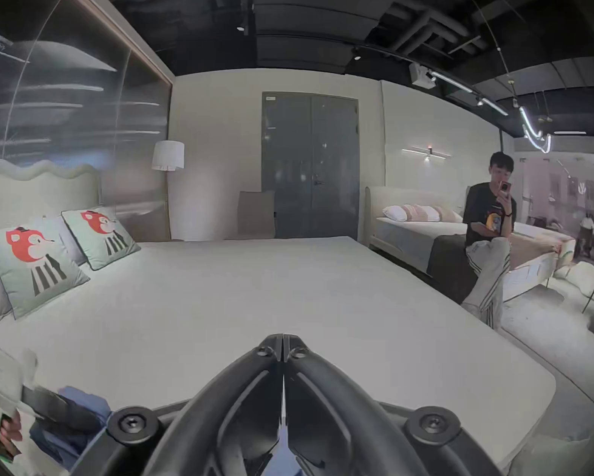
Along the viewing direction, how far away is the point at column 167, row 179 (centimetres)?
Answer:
266 centimetres
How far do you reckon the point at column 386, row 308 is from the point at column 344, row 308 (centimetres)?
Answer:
12 centimetres
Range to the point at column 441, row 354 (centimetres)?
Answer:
35 centimetres
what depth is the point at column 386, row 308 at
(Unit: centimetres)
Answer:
56 centimetres
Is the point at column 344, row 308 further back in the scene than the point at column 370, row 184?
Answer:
No
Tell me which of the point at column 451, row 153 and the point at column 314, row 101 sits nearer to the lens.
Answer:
The point at column 314, row 101
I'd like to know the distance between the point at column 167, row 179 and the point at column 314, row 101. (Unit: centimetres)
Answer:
241 centimetres
